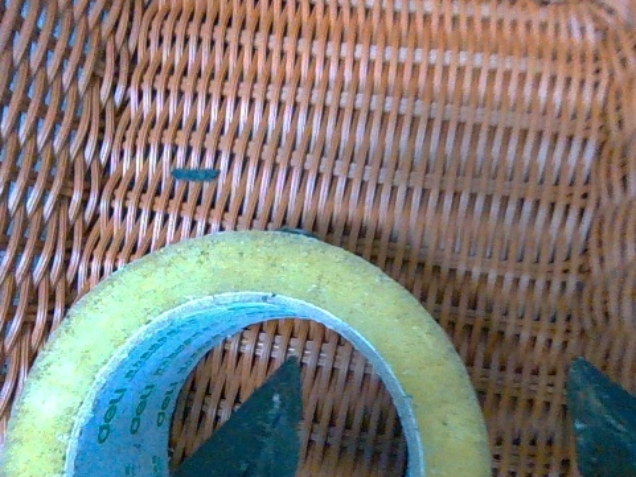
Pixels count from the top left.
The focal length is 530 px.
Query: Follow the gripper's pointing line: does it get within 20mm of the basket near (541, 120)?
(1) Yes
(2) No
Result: 2
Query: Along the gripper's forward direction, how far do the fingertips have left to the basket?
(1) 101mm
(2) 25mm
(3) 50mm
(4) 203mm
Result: 1
